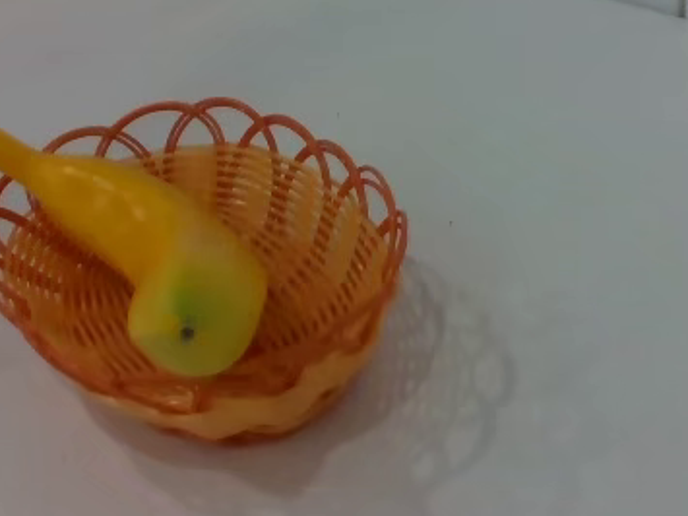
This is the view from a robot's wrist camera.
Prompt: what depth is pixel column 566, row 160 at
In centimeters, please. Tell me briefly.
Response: Estimated at 46.8 cm.

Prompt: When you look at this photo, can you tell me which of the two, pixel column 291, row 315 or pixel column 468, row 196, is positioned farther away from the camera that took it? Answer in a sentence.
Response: It would be pixel column 468, row 196.

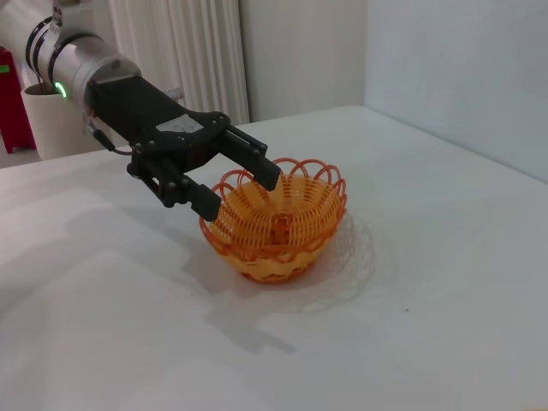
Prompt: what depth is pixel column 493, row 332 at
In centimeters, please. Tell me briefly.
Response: Estimated at 35.3 cm.

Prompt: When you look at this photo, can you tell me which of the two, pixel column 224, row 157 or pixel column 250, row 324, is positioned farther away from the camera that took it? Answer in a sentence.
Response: It would be pixel column 224, row 157.

